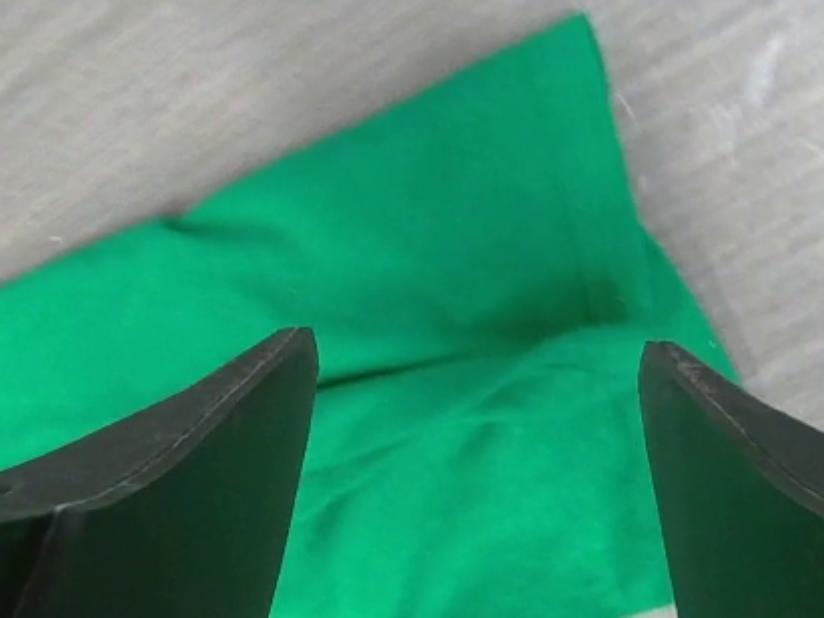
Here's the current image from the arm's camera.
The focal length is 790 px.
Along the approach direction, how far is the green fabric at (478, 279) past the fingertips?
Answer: 0.073 m
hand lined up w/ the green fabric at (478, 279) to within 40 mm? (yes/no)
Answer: No
